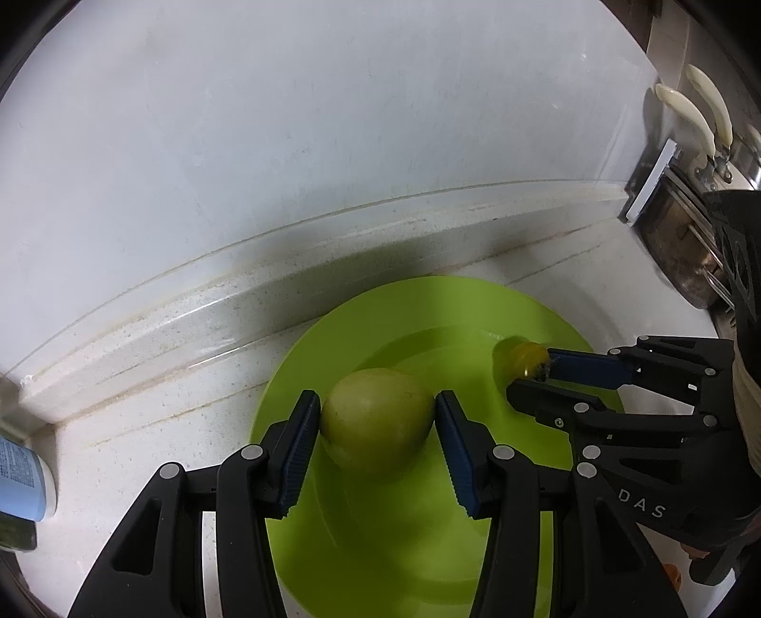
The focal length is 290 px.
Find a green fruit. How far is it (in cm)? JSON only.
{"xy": [376, 419], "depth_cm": 9.2}
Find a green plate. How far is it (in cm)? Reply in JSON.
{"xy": [397, 550], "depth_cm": 10.9}
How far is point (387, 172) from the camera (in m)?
0.14
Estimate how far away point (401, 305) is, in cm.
17.1
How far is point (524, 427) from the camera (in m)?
0.15
